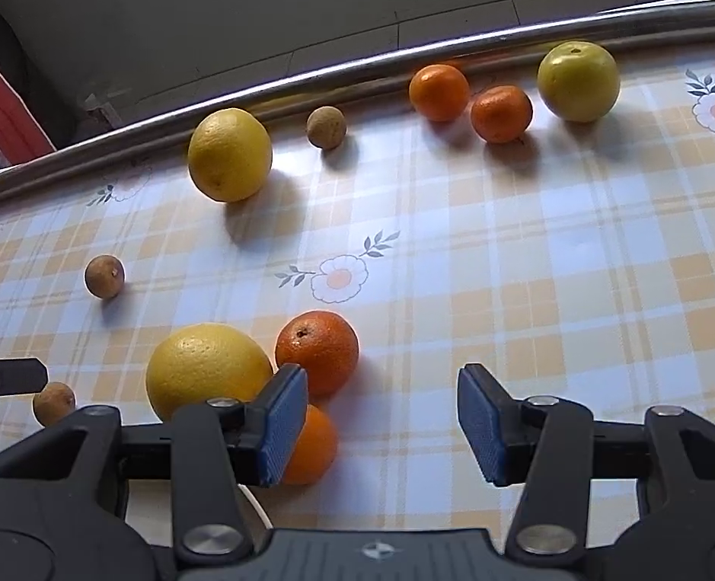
Q: Locate any oranges with one point.
A: <317, 352>
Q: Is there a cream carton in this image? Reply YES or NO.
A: NO.
